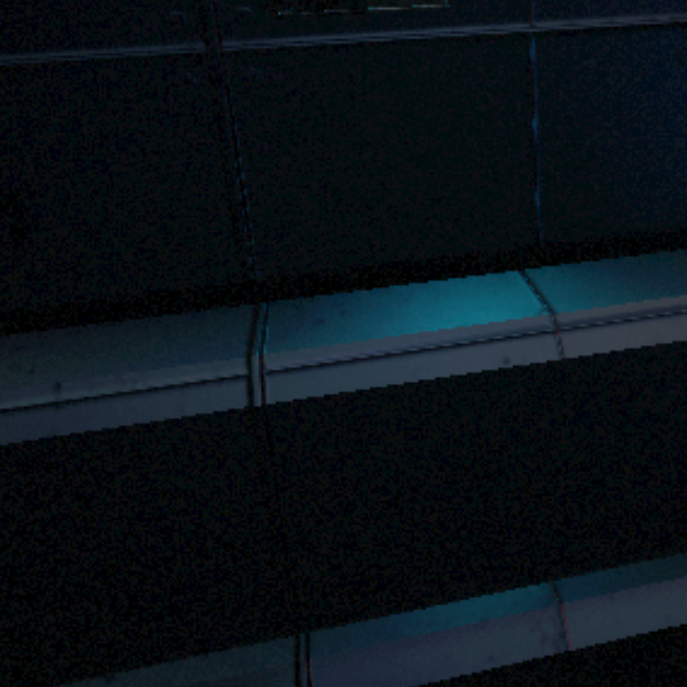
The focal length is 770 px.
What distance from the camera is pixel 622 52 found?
5.92ft

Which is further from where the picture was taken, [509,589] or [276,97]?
[509,589]

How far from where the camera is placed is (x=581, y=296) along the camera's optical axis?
6.73ft

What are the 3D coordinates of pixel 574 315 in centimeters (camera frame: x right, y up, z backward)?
(60, 7, -197)

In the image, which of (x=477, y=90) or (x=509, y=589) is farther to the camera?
(x=509, y=589)

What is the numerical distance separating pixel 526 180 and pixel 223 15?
0.83 metres

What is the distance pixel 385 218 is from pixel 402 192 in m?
0.08

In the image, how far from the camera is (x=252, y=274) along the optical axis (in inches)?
79.9

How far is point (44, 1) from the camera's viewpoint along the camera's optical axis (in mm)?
1744

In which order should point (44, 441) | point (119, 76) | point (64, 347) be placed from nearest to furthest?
point (119, 76) < point (44, 441) < point (64, 347)

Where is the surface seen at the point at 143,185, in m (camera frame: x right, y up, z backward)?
(-0.46, 0.38, -1.92)

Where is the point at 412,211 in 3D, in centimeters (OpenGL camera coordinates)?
(18, 34, -197)

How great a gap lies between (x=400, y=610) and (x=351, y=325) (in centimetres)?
79

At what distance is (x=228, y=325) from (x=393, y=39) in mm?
872

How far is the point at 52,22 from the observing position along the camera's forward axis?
1.76 metres

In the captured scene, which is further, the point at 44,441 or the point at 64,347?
the point at 64,347

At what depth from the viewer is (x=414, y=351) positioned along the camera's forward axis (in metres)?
1.96

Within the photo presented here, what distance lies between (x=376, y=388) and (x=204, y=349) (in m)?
0.44

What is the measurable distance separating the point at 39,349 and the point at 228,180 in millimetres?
674

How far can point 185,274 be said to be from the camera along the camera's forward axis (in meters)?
2.02

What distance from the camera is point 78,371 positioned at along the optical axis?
2.04m

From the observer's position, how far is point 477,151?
1.91 metres

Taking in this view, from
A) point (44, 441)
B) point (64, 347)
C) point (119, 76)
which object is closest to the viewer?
point (119, 76)
